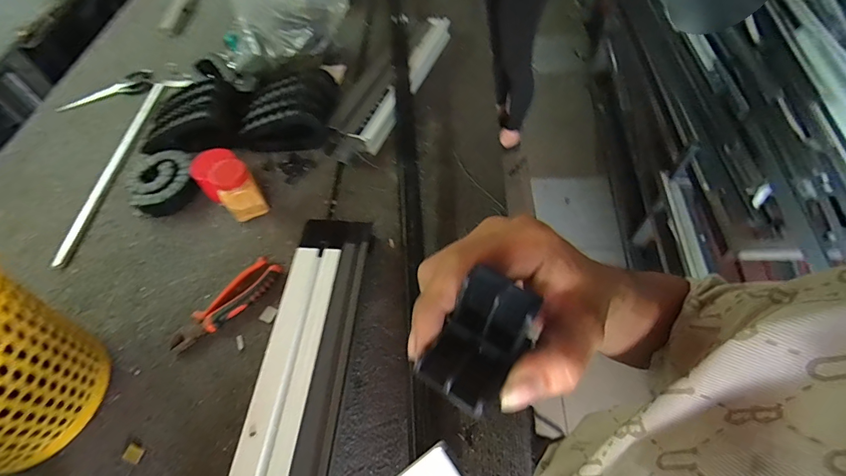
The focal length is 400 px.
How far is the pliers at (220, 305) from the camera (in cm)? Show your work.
Opposite edges: (172, 350), (276, 263)
Physical span across the line of sight ≈ 17.0 cm
Apparent span = √((276 − 172)² + (350 − 263)²) = 136 px
Depth = focal length × physical span / apparent span = 400 × 17.0 / 136 = 50.0 cm
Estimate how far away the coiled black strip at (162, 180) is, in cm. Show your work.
Opposite edges: (127, 188), (198, 188)
Physical span across the line of sight ≈ 11.0 cm
Apparent span = 198 − 127 = 71 px
Depth = focal length × physical span / apparent span = 400 × 11.0 / 71 = 62.0 cm
